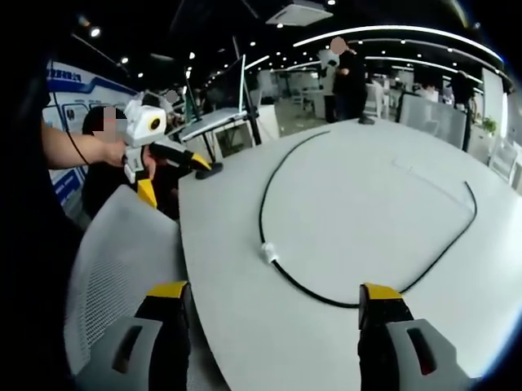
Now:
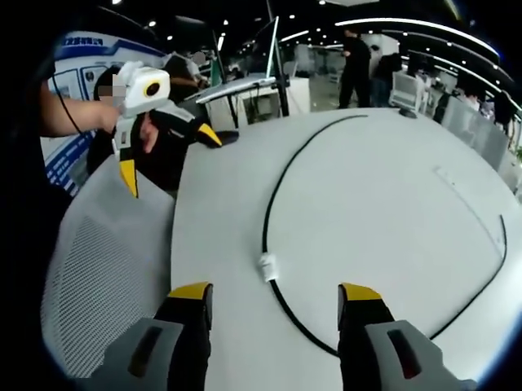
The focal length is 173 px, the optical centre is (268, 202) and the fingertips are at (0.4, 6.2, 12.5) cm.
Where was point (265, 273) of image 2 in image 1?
[267, 257]
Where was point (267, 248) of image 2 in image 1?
[265, 239]
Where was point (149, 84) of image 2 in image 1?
[153, 119]
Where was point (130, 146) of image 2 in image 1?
[143, 169]
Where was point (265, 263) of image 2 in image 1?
[265, 250]
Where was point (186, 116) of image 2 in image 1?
[180, 148]
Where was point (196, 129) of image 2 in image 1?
[189, 158]
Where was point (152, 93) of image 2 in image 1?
[155, 127]
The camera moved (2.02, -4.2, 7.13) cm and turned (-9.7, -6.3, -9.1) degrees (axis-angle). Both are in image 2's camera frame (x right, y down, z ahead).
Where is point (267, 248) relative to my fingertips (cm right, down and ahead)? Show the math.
Same point in image 1: (265, 239)
Lens distortion: small
Corrected for the turn = (265, 239) rotated by (9.7, 6.3, 9.1) degrees = (280, 210)
Shift in y = 210 − 248 = -38 px
Pixels from centre = 210 − 202 = 8 px
Depth = (focal length × move down − pixels from centre × move ahead) ÷ shift = (173 × (-4.2) − 8 × 7.13) ÷ (-38) = (-726.6 − 57.04) ÷ (-38) = -783.64 ÷ (-38) = 20.6 cm
Right of the camera ≈ -0.1 cm
Down from the camera ≈ 5.7 cm
Offset = (right, down, depth) − fingertips = (-0.1, 5.7, 20.6) − (0.4, 6.2, 12.5) = (-0.5, -0.5, 8.1) cm
Would closing now pinch that exact spot? no
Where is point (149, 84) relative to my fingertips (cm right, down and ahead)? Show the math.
Same point in image 1: (153, 119)
Lens distortion: too large to triangulate
Estimated depth ≈ 14.5 cm
Right of the camera ≈ -15.6 cm
Down from the camera ≈ -15.5 cm
Offset = (right, down, depth) − fingertips = (-15.6, -15.5, 14.5) − (0.4, 6.2, 12.5) = (-16.0, -21.7, 2.0) cm
Would closing now pinch that exact spot? no
